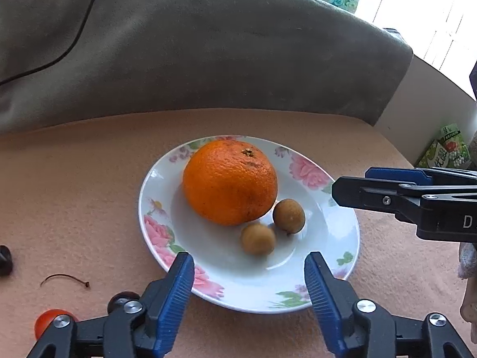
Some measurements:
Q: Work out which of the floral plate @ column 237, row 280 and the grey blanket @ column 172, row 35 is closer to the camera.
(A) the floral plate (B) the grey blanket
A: (A)
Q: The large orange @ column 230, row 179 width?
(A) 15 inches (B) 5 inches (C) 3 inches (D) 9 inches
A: (C)
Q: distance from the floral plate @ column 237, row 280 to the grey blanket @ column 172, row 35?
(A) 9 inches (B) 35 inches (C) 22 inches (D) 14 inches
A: (A)
